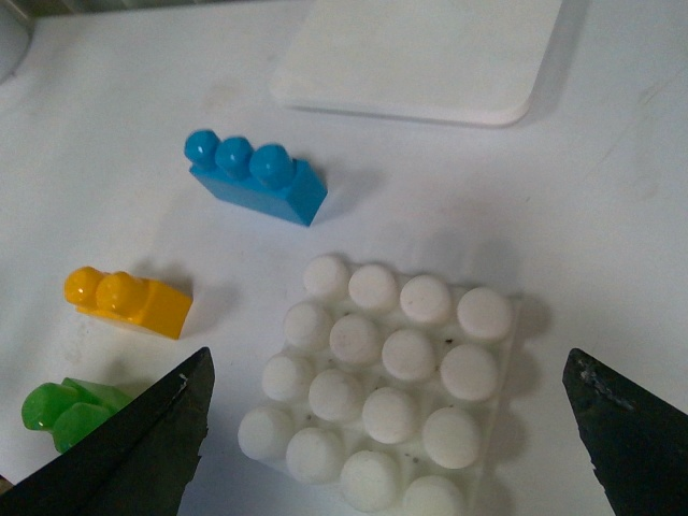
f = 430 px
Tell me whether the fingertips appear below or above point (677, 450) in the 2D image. Above.
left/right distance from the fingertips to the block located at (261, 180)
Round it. 6 cm to the left.
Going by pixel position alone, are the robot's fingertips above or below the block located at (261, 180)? Below.
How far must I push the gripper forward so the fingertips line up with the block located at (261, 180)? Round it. 18 cm.
